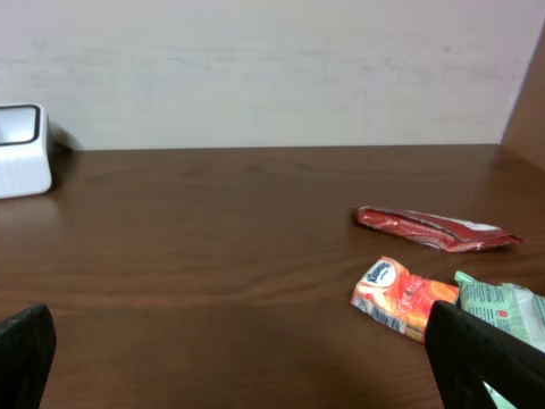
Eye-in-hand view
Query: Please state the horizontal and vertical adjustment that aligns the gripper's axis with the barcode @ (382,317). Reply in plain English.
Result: Aligning the claw with the barcode @ (382,317) in the gripper's frame takes 12.1 cm to the right and 14.3 cm down.
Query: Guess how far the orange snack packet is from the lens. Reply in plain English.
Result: The orange snack packet lies at roughly 30.7 cm from the camera.
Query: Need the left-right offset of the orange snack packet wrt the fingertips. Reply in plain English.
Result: Taken left-right from the claw, the orange snack packet is located 13.1 cm to the right.
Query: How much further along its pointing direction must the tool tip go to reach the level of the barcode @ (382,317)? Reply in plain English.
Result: The barcode @ (382,317) lies ahead of the gripper tips, along the gripper axis, by 16.9 cm.
